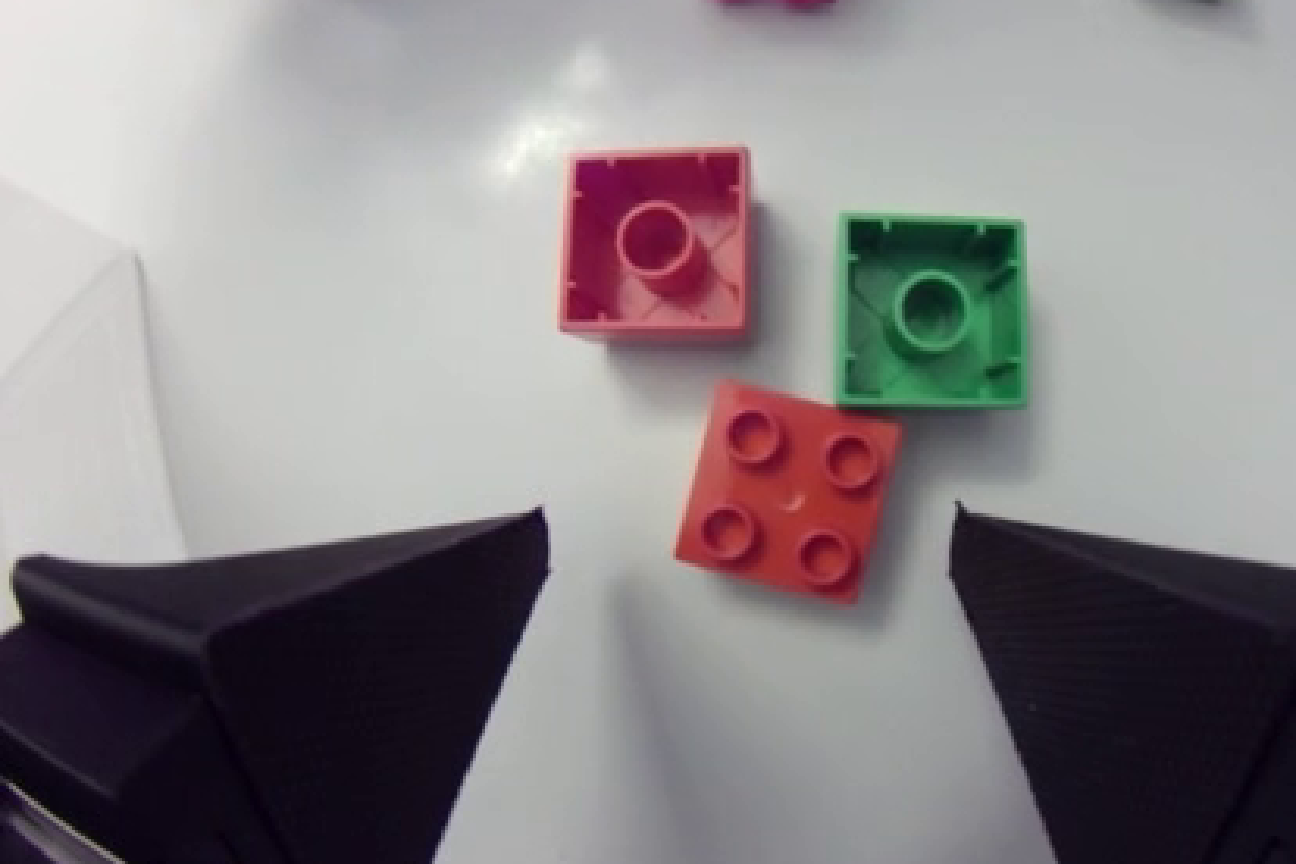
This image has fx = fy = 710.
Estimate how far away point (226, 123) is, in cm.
15.4
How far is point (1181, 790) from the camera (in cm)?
4.7
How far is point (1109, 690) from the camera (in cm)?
6.2
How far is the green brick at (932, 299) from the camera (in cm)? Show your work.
Real span ≈ 3.2 cm
Edge pixels: (930, 405), (934, 217)
Span in pixels = √((934 − 930)² + (405 − 217)²) = 188 px
Depth = focal length × real span / span in pixels = 710 × 3.2 / 188 = 12.1 cm
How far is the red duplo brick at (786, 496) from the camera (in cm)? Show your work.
Real span ≈ 3.2 cm
Edge pixels: (764, 584), (811, 402)
Span in pixels = √((811 − 764)² + (584 − 402)²) = 188 px
Depth = focal length × real span / span in pixels = 710 × 3.2 / 188 = 12.1 cm
